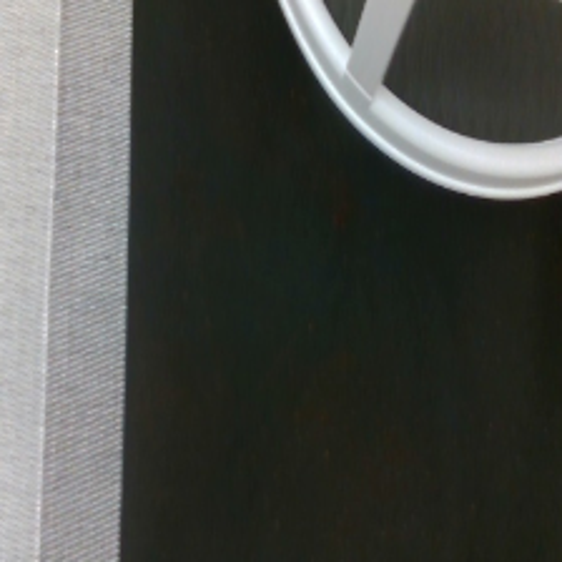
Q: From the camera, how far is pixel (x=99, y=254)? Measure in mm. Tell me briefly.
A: 352 millimeters.
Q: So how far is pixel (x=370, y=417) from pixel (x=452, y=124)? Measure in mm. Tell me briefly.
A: Estimated: 125 millimeters.
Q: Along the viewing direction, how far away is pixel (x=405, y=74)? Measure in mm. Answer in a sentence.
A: The camera is 364 millimeters from pixel (x=405, y=74).
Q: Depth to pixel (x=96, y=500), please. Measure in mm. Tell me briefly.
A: Roughly 336 millimeters.
